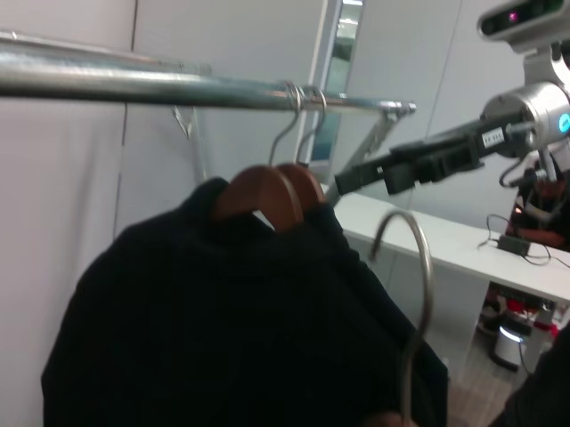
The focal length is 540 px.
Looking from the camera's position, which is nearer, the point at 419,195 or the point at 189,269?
the point at 189,269

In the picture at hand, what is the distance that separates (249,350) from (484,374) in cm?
237.6

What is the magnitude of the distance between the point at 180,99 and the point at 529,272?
1524mm

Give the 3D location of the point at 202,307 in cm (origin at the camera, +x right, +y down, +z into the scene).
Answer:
(-7.5, 8.1, 50.7)

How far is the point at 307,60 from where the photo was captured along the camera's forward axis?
1011 millimetres

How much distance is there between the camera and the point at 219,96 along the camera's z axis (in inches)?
15.99

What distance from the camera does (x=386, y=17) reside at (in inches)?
86.47

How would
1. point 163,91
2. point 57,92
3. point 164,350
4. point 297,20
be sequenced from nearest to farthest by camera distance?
point 57,92, point 163,91, point 164,350, point 297,20

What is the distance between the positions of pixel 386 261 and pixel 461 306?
0.368 metres

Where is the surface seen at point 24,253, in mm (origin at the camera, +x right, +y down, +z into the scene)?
(-501, 66, 1064)

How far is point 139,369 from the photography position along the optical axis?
534 mm

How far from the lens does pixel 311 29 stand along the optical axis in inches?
39.12

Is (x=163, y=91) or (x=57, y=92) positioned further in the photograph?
(x=163, y=91)

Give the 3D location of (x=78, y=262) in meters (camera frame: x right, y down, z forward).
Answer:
(-0.450, 0.095, 1.206)

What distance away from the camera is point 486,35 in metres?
0.468

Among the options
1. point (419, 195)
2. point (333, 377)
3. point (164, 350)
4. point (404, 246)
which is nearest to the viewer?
point (333, 377)

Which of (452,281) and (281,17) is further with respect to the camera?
(452,281)

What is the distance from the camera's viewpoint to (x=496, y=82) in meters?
2.033

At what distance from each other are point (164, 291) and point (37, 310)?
0.736 metres

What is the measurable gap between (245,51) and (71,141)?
384mm

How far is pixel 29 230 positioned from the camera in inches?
41.61

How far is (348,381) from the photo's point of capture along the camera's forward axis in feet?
1.446

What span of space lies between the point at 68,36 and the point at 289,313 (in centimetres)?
78.0
